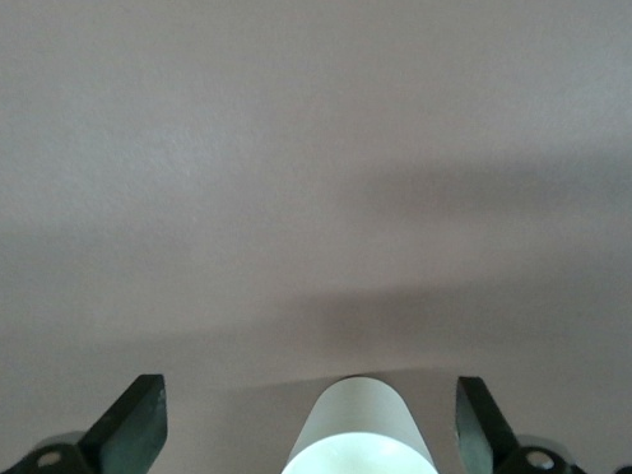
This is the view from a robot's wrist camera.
What's the camera's distance to the white cup at x=361, y=455? Round it. About 29 cm.
Is the white cup at x=361, y=455 rightward of where the gripper currently is? Reply YES or NO. YES.
End effector frame, image vertical: up or down toward the white cup at x=361, y=455? That's a move down.
